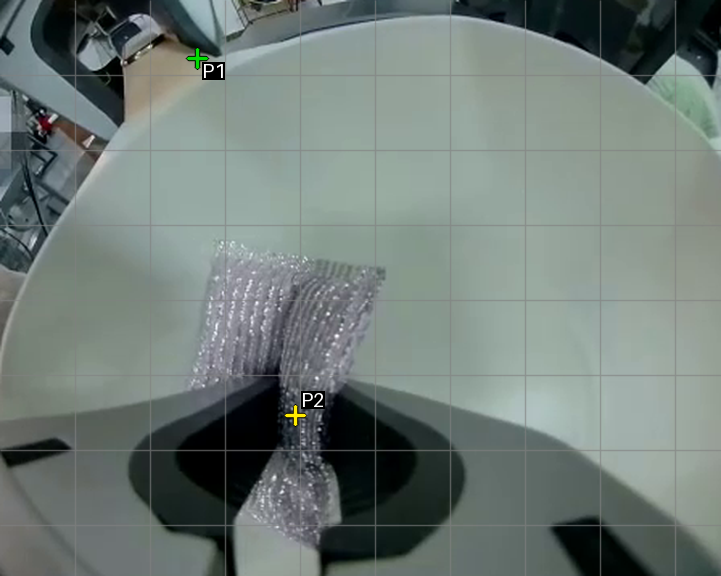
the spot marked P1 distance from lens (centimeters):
6.9
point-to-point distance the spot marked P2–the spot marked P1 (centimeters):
17.4
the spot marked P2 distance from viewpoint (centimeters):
9.6
